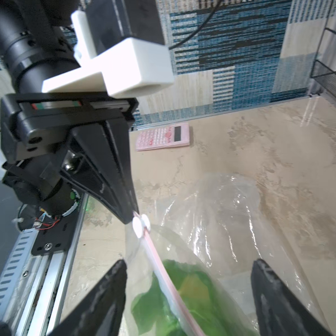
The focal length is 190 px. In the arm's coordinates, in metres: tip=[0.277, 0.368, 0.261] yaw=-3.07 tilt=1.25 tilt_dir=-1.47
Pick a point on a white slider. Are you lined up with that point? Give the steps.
White slider: at (140, 225)
Spot straight below the gripper: (204, 334)
Gap right in the picture ~ -0.045 m
Gap up in the picture ~ 0.044 m
Picture right, in the arm's axes = (cos(yaw), sin(yaw)) = (cos(-3.07), sin(-3.07)) = (-0.997, -0.072)
Picture up, in the arm's axes = (-sin(yaw), cos(yaw)) = (0.072, -0.997)
Move = gap right * picture right + gap up * picture up = -0.045 * (-0.997, -0.072) + 0.044 * (0.072, -0.997) = (0.048, -0.041) m
Goal = tip + move = (0.277, 0.368) + (0.048, -0.041) = (0.325, 0.327) m
Distance to move = sqrt(0.048**2 + (-0.041)**2) = 0.063 m
Lined up (within 0.02 m)? 0.063 >= 0.02, so no
